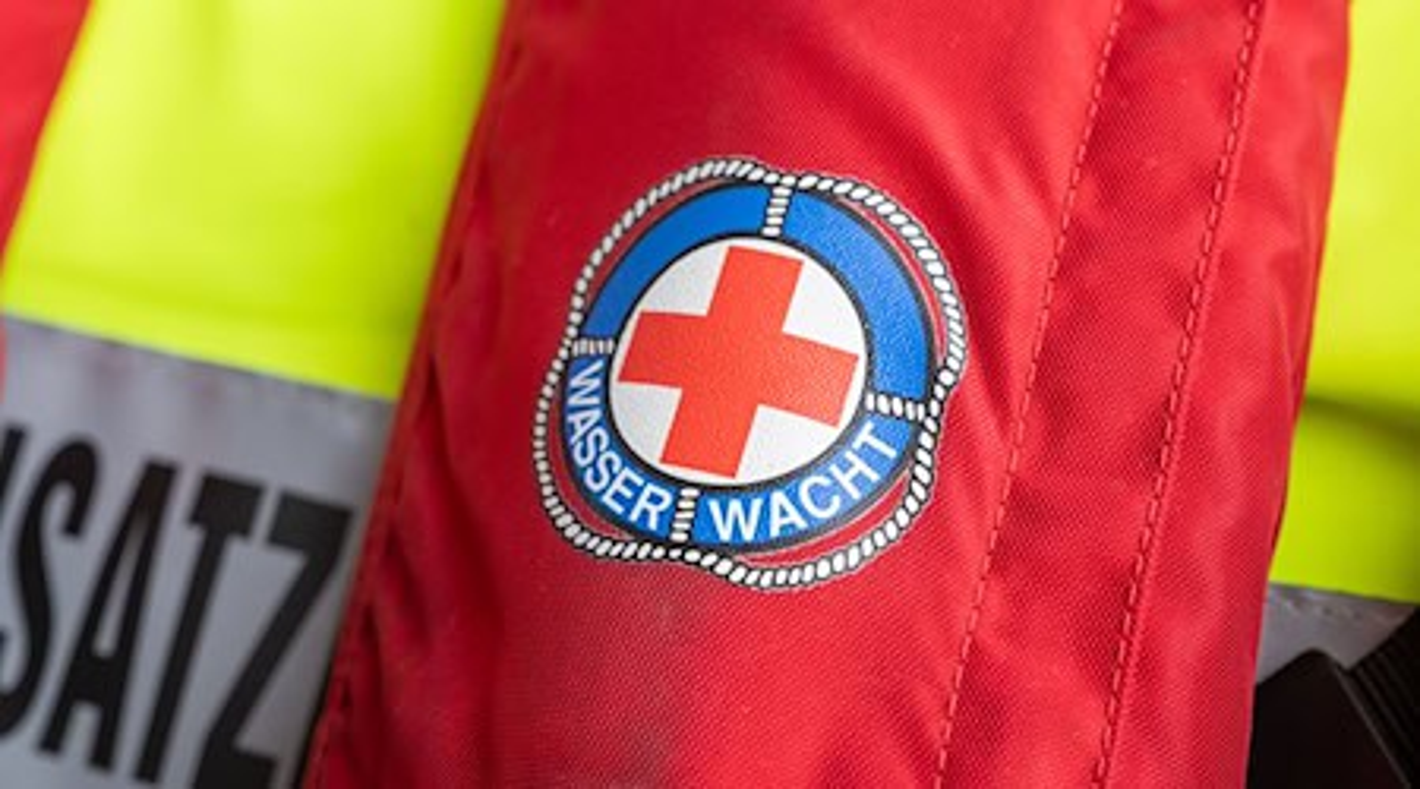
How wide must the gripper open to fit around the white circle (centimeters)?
4cm
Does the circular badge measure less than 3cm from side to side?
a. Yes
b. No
b. No
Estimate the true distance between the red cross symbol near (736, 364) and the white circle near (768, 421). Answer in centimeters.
1cm
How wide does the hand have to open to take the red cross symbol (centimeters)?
4cm
